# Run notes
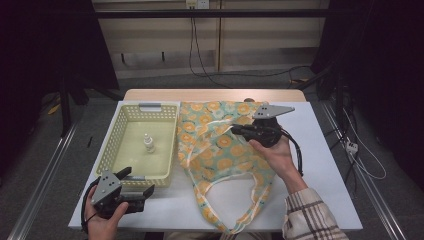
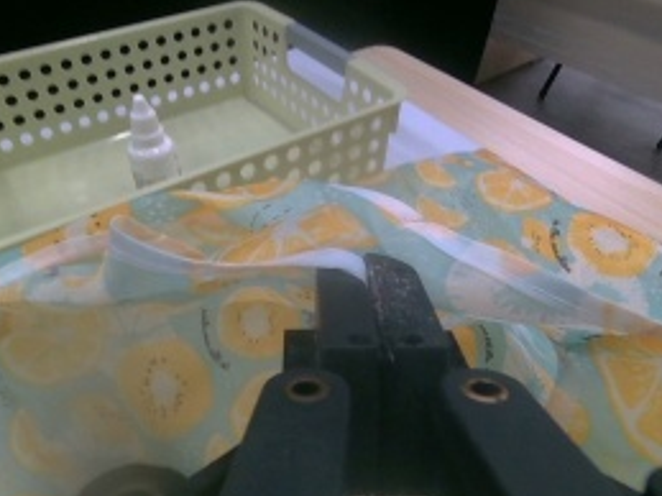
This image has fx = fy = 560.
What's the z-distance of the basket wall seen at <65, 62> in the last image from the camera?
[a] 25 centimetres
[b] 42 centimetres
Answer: [b] 42 centimetres
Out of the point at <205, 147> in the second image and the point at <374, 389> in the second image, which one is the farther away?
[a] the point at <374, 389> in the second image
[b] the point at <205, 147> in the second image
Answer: [b] the point at <205, 147> in the second image
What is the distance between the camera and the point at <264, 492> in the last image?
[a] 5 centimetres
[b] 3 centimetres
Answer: [a] 5 centimetres
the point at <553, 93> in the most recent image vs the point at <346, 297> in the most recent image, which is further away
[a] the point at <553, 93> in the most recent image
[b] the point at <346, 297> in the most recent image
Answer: [a] the point at <553, 93> in the most recent image
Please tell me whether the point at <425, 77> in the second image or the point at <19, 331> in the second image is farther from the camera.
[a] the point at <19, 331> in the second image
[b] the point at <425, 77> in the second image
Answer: [b] the point at <425, 77> in the second image
